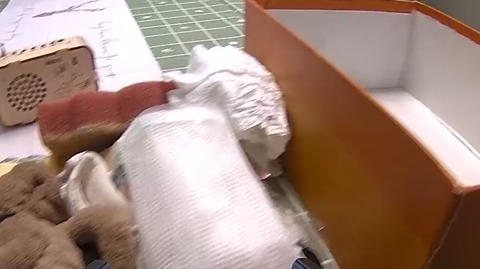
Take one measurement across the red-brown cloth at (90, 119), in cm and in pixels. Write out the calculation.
Actual size ~ 10.9 cm
Edge pixels: (41, 141), (173, 82)
Size in the image = sqrt((173 - 41)**2 + (141 - 82)**2) = 145 px
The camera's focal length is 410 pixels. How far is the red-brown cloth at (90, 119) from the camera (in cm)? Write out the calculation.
Distance from the camera = focal length * actual size / size in the image = 410 * 10.9 / 145 = 30.8 cm
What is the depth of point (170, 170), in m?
0.210
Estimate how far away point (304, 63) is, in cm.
26.2
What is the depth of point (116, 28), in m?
0.648
